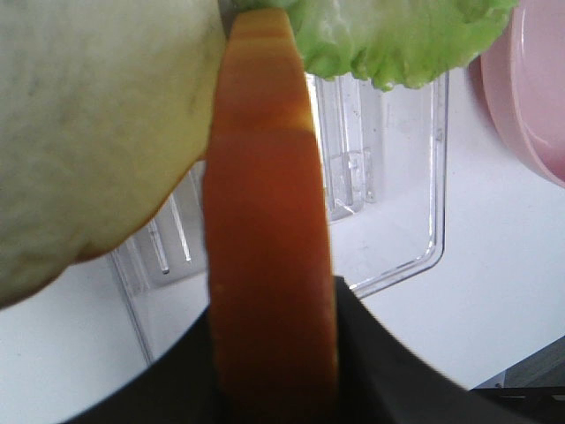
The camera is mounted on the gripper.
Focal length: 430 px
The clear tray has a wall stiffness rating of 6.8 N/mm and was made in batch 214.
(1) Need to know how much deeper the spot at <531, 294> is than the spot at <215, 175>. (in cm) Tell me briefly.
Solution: 27.3 cm behind.
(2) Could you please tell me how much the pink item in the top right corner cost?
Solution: I can't tell its price from the photo.
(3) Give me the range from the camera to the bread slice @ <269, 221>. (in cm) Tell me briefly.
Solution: Roughly 6.4 cm.
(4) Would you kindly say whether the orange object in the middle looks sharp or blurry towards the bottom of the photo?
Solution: Blurry and out of focus
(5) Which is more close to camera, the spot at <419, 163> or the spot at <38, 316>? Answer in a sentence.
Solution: The spot at <38, 316> is closer to the camera.
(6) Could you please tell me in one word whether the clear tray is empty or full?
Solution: Empty
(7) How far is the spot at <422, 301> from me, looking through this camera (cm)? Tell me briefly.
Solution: Estimated at 28.5 cm.
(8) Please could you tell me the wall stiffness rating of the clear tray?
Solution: 6.8 N/mm
